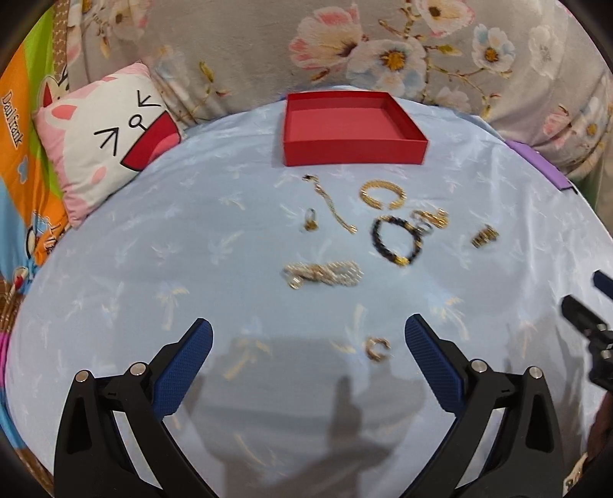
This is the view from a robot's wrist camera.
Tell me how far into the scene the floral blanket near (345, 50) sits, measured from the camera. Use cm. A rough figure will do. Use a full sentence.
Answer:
The floral blanket near (345, 50) sits 42 centimeters from the camera.
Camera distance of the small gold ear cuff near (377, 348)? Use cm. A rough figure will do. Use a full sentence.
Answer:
Seen from the camera, the small gold ear cuff near (377, 348) lies at a depth of 17 centimeters.
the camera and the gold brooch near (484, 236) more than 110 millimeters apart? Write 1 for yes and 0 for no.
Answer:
1
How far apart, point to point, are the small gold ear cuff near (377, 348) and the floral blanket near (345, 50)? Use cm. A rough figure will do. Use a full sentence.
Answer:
Taking depth into account, the small gold ear cuff near (377, 348) and the floral blanket near (345, 50) are 61 centimeters apart.
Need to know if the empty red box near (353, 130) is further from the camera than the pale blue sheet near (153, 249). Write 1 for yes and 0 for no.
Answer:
1
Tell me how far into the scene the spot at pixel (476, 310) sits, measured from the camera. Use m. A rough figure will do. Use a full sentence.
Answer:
The spot at pixel (476, 310) has a depth from the camera of 0.17 meters.
